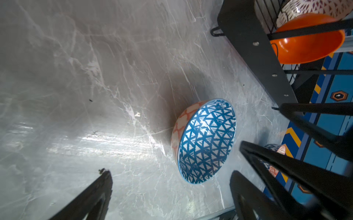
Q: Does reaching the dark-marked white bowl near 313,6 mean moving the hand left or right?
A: Right.
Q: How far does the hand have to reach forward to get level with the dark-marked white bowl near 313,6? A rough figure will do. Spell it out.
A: Twenty-five centimetres.
